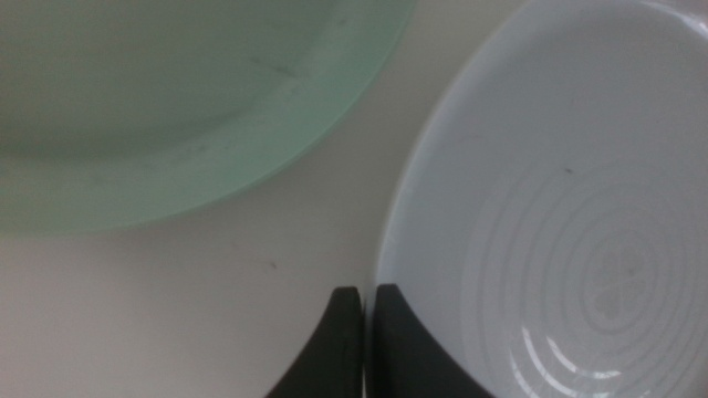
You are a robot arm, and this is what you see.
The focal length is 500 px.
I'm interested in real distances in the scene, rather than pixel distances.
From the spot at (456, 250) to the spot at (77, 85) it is 11.7 centimeters.
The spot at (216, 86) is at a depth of 15.6 centimeters.
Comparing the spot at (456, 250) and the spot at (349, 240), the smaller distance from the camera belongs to the spot at (456, 250).
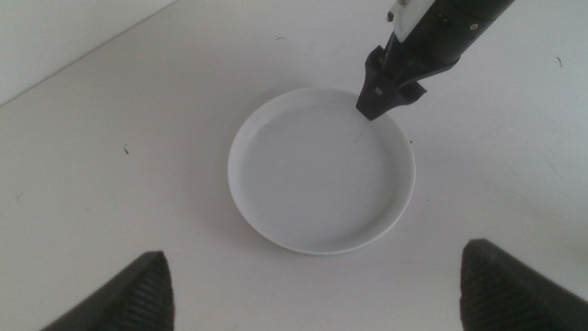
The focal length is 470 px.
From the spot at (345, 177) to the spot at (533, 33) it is 33.2 centimeters.
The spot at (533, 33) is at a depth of 61.8 centimeters.
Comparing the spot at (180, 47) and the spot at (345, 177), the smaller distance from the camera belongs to the spot at (345, 177).
